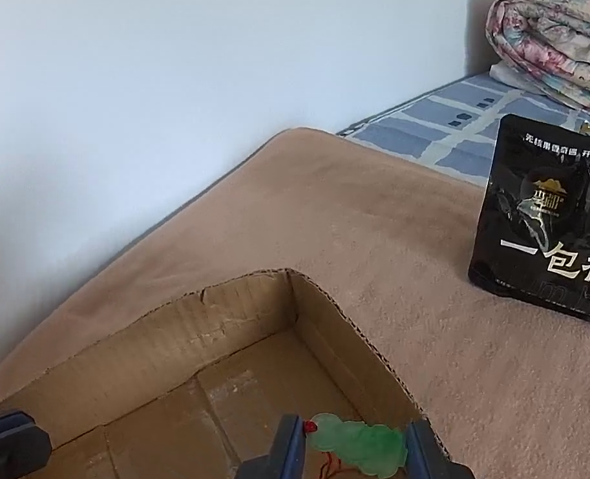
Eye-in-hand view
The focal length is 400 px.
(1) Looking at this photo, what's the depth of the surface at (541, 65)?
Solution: Its depth is about 740 millimetres.
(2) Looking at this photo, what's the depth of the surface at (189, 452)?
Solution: Its depth is about 215 millimetres.
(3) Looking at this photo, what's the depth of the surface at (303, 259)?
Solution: Its depth is about 351 millimetres.
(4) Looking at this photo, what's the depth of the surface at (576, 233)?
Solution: Its depth is about 243 millimetres.
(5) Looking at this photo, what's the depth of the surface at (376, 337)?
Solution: Its depth is about 278 millimetres.
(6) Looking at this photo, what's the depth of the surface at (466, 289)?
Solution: Its depth is about 307 millimetres.
